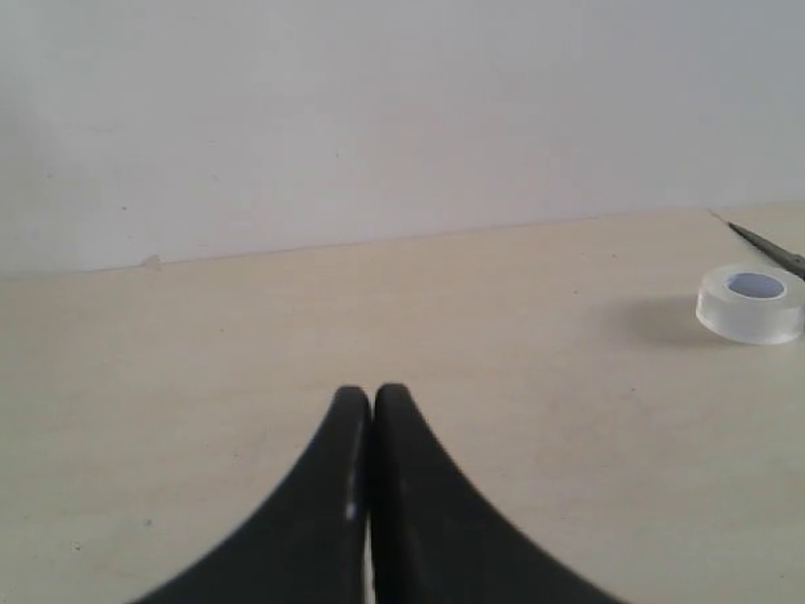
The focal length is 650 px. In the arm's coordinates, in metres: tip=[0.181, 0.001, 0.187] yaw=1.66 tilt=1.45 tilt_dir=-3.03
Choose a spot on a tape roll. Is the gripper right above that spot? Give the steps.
Tape roll: at (753, 305)
Where the gripper would land: below the image
Error right in the image ≈ 0.242 m
Error up in the image ≈ 0.297 m
Image right, in the arm's axes = (cos(yaw), sin(yaw)) = (cos(1.66), sin(1.66)) = (-0.089, 0.996)
Image up, in the arm's axes = (-sin(yaw), cos(yaw)) = (-0.996, -0.089)
Move = error right * image right + error up * image up = 0.242 * (-0.089, 0.996) + 0.297 * (-0.996, -0.089) = (-0.317, 0.215) m
Target = tip + move = (0.181, 0.001) + (-0.317, 0.215) = (-0.136, 0.216) m
Length of the move = sqrt((-0.317)^2 + 0.215^2) = 0.383 m
Lined up (within 0.02 m)? 0.383 >= 0.02, so no
